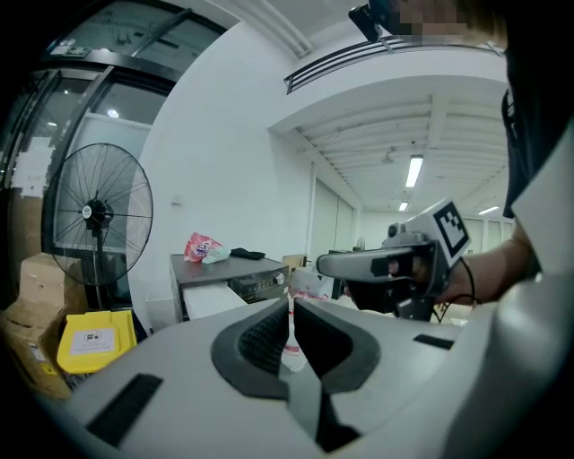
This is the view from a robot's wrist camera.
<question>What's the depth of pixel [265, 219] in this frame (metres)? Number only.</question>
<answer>1.660</answer>
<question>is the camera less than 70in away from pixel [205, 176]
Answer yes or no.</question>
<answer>yes</answer>
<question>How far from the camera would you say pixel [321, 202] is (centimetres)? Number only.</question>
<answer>297.0</answer>
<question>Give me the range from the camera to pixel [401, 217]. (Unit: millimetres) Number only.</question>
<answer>3877</answer>
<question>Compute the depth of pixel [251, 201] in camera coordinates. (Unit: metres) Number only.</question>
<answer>1.494</answer>
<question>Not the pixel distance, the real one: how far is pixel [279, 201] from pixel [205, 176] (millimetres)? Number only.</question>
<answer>989</answer>
